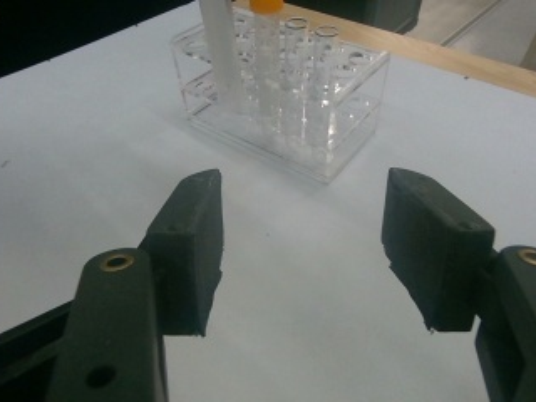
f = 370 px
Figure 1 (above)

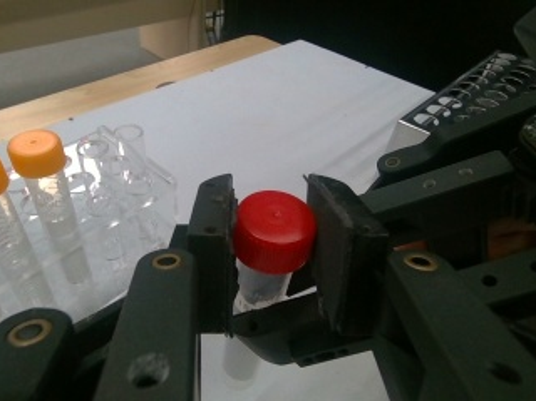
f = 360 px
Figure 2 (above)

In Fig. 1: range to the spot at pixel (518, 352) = 6cm
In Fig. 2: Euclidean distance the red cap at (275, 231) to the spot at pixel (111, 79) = 47cm
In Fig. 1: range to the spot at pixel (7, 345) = 6cm
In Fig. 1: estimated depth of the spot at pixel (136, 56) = 44cm
